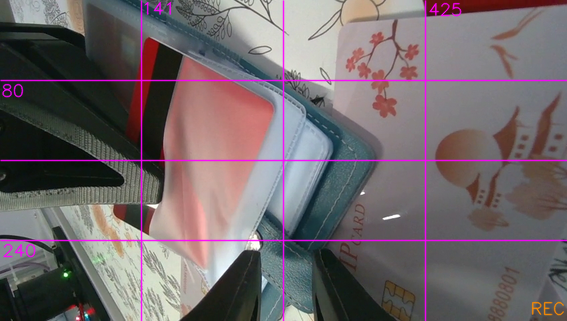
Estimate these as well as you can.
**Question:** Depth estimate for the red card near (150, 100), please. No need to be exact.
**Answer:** Around 11 cm

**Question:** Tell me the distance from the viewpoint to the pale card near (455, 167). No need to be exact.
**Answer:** Around 7 cm

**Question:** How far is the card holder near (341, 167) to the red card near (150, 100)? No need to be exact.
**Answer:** Around 8 cm

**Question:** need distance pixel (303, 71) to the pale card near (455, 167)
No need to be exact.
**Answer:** Around 5 cm

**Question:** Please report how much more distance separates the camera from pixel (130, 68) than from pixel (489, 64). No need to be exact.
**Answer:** Around 6 cm

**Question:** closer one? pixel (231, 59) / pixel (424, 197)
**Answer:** Pixel (424, 197)

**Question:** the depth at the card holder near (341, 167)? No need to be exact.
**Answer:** Around 8 cm

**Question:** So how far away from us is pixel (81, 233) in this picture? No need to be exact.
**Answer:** Around 37 cm

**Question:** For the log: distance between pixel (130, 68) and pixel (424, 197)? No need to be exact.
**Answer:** Around 12 cm

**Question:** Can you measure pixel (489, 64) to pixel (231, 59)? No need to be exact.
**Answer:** Around 8 cm

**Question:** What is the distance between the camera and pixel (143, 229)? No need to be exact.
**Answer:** Around 13 cm

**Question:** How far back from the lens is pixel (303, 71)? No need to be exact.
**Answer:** Around 9 cm

